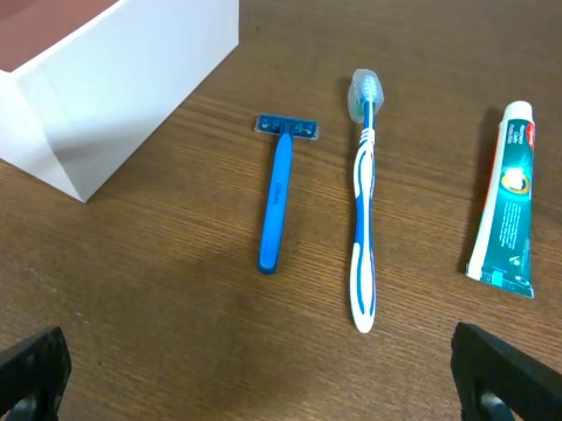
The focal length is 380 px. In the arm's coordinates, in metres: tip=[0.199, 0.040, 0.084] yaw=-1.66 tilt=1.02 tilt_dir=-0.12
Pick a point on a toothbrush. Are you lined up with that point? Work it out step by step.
Toothbrush: at (367, 94)
Going straight down, the gripper lands at: (241, 401)
Error right in the image ≈ 0.083 m
Error up in the image ≈ 0.188 m
Image right, in the arm's axes = (cos(yaw), sin(yaw)) = (cos(-1.66), sin(-1.66)) = (-0.089, -0.996)
Image up, in the arm's axes = (-sin(yaw), cos(yaw)) = (0.996, -0.089)
Move = error right · image right + error up · image up = 0.083 · (-0.089, -0.996) + 0.188 · (0.996, -0.089) = (0.180, -0.099) m
Goal = tip + move = (0.199, 0.040) + (0.180, -0.099) = (0.379, -0.059) m
Distance to move = √(0.180² + (-0.099)²) = 0.205 m
Lined up (within 0.02 m)? 0.205 ≥ 0.02, so no
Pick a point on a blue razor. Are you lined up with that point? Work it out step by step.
Blue razor: at (289, 128)
Going straight down, the gripper lands at: (241, 401)
Error right in the image ≈ 0.029 m
Error up in the image ≈ 0.167 m
Image right, in the arm's axes = (cos(yaw), sin(yaw)) = (cos(-1.66), sin(-1.66)) = (-0.089, -0.996)
Image up, in the arm's axes = (-sin(yaw), cos(yaw)) = (0.996, -0.089)
Move = error right · image right + error up · image up = 0.029 · (-0.089, -0.996) + 0.167 · (0.996, -0.089) = (0.164, -0.044) m
Goal = tip + move = (0.199, 0.040) + (0.164, -0.044) = (0.363, -0.004) m
Distance to move = √(0.164² + (-0.044)²) = 0.170 m
Lined up (within 0.02 m)? 0.170 ≥ 0.02, so no
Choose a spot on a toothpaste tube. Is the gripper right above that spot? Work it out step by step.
Toothpaste tube: at (500, 259)
Going straight down, the gripper lands at: (241, 401)
Error right in the image ≈ 0.141 m
Error up in the image ≈ 0.070 m
Image right, in the arm's axes = (cos(yaw), sin(yaw)) = (cos(-1.66), sin(-1.66)) = (-0.089, -0.996)
Image up, in the arm's axes = (-sin(yaw), cos(yaw)) = (0.996, -0.089)
Move = error right · image right + error up · image up = 0.141 · (-0.089, -0.996) + 0.070 · (0.996, -0.089) = (0.057, -0.147) m
Goal = tip + move = (0.199, 0.040) + (0.057, -0.147) = (0.256, -0.107) m
Distance to move = √(0.057² + (-0.147)²) = 0.158 m
Lined up (within 0.02 m)? 0.158 ≥ 0.02, so no
